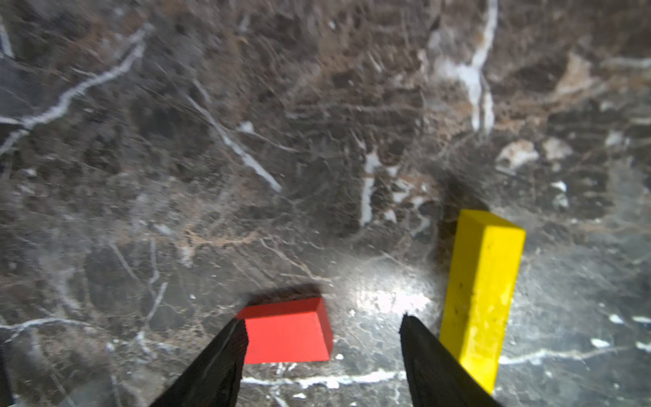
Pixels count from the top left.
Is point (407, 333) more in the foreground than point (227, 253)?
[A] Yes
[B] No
[A]
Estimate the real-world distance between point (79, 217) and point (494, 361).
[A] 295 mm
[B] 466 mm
[A]
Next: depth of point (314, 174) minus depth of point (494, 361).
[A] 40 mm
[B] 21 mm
[A]
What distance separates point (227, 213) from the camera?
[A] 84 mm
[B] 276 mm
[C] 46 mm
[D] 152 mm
[D]
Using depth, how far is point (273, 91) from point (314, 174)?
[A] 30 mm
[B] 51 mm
[B]
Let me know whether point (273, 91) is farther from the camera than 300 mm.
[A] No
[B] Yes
[A]
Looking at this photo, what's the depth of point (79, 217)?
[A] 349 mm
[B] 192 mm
[B]
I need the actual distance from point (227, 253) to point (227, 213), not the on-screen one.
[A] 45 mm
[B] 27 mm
[B]
